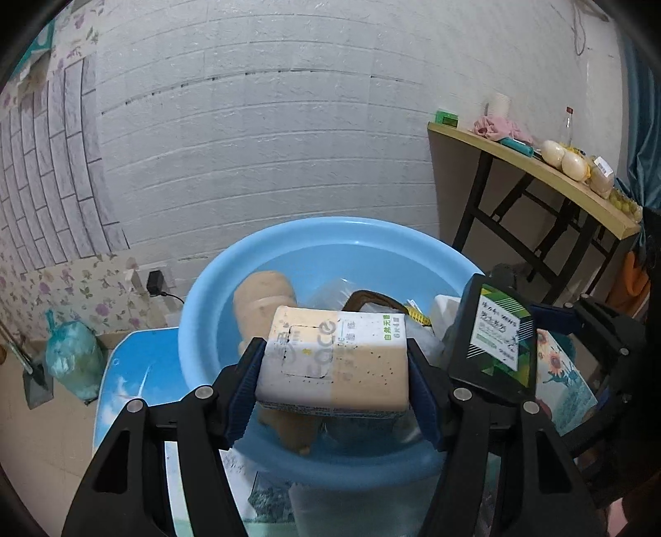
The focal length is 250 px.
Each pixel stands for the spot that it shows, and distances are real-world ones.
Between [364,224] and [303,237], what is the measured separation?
0.068 meters

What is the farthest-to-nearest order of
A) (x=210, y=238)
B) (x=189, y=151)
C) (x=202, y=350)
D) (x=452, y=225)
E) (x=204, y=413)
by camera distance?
(x=452, y=225) → (x=210, y=238) → (x=189, y=151) → (x=202, y=350) → (x=204, y=413)

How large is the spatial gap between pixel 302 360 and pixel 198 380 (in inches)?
2.68

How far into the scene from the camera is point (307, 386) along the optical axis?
0.308 feet

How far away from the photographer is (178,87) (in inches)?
14.58

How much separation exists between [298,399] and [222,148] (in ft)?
1.967

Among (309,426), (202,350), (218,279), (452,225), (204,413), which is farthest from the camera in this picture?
(452,225)

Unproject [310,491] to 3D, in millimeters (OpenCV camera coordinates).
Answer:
(-17, 165, 142)

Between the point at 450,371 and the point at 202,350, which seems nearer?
the point at 450,371

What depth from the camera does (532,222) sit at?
57.4cm

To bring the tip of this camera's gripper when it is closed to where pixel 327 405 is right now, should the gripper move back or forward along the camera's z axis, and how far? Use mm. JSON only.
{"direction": "back", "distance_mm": 40}

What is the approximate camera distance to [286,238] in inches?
10.25

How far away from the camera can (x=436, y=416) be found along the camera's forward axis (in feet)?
0.222

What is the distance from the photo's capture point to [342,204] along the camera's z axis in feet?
2.321

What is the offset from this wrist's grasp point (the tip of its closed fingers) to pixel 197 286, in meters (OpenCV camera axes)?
(-0.105, -0.027, 0.048)

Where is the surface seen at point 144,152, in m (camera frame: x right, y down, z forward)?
(-0.453, -0.300, 0.434)

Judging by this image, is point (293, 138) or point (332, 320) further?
point (293, 138)

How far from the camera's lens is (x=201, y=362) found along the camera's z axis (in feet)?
0.434

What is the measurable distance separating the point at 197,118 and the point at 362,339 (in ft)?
1.980

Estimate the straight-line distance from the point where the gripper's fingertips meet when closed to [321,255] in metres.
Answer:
0.159

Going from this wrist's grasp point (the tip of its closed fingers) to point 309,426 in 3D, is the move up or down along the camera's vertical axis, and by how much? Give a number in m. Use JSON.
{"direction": "down", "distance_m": 0.039}

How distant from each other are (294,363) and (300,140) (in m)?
0.590

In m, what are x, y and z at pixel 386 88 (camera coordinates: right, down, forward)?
(0.141, -0.483, 0.511)

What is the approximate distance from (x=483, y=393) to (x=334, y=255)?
0.709 ft

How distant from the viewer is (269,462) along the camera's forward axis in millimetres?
89

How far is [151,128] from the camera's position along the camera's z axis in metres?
0.406

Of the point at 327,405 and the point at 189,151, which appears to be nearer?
the point at 327,405
